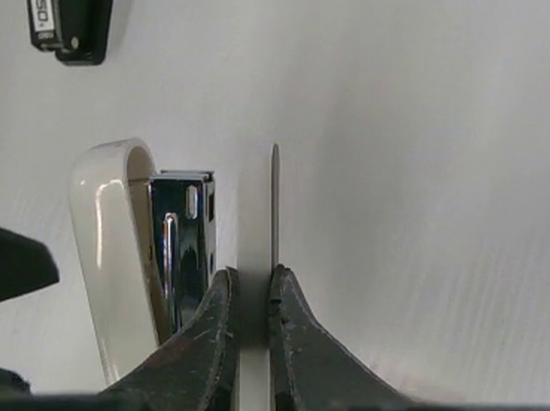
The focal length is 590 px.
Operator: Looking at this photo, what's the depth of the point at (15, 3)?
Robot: 37 centimeters
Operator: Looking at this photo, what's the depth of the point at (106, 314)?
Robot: 14 centimeters
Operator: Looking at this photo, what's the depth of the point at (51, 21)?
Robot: 32 centimeters
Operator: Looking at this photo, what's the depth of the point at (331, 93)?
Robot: 30 centimeters
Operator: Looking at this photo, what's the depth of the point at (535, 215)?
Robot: 26 centimeters
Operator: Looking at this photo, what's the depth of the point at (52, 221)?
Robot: 35 centimeters
